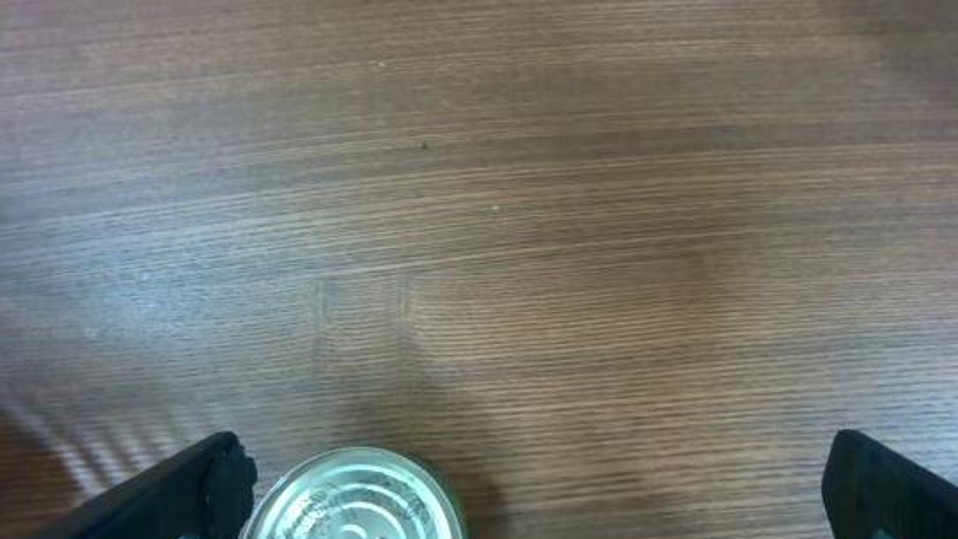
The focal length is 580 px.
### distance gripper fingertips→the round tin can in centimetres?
13.4 cm

